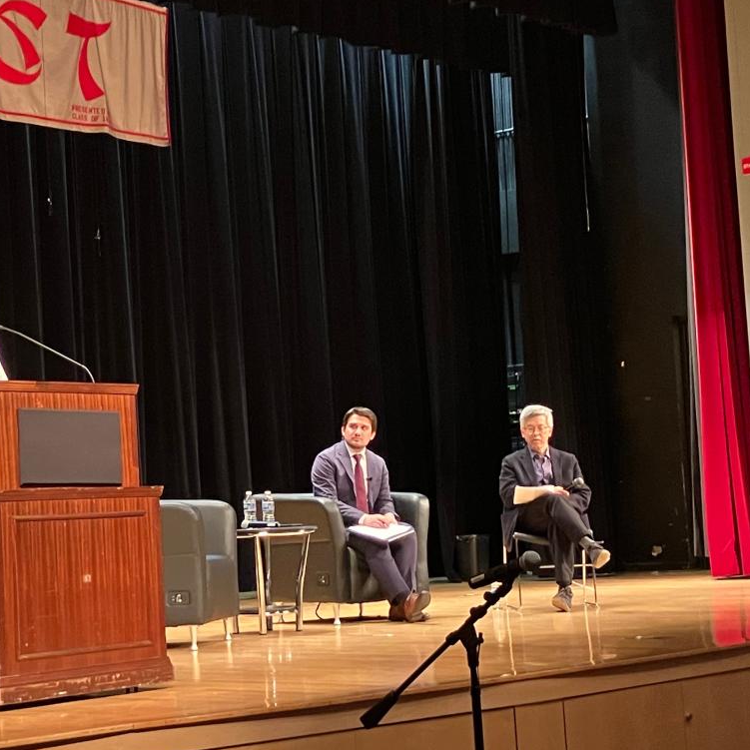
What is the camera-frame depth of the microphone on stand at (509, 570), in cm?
305.7
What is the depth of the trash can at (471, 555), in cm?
1054.7
